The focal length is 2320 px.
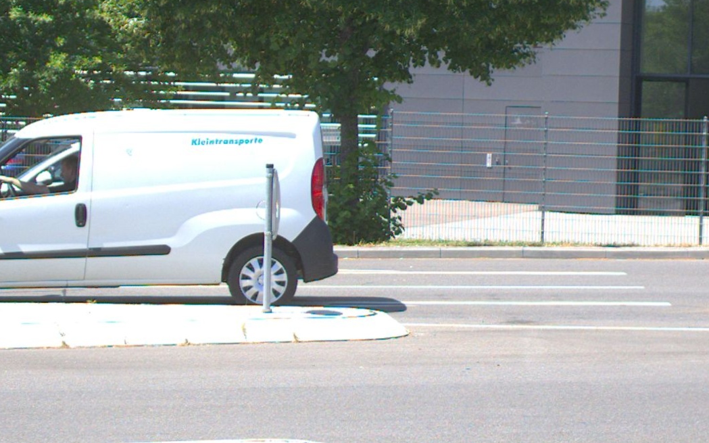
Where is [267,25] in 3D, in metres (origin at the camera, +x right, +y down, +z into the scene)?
(-1.15, -2.59, 30.86)

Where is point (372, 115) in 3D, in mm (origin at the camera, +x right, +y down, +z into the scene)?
(234, -1414, 31301)

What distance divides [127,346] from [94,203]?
10.5ft

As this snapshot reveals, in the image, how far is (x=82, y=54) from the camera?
38.8 m

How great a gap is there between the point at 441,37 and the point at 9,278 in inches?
491

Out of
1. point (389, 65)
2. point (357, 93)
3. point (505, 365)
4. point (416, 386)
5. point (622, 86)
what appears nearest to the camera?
point (416, 386)

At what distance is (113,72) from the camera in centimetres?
4114

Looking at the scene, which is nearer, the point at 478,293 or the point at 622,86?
the point at 478,293

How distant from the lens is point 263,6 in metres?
31.3

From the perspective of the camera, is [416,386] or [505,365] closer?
[416,386]

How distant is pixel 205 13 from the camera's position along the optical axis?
1179 inches

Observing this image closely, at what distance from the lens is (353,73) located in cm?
3098

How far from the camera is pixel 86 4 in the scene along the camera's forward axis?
39366mm

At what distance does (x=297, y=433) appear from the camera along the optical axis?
44.2ft

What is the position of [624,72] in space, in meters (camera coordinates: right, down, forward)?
(6.46, -3.52, 55.30)

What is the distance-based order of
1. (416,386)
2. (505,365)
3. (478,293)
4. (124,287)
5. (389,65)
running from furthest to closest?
1. (389,65)
2. (478,293)
3. (124,287)
4. (505,365)
5. (416,386)

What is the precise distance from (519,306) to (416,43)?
11.2 metres

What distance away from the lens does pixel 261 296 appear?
69.4 ft

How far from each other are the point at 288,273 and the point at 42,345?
384cm

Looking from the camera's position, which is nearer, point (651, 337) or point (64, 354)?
point (64, 354)

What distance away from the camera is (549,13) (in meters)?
31.0

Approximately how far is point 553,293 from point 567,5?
8.19 metres

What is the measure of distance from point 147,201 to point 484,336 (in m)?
3.55
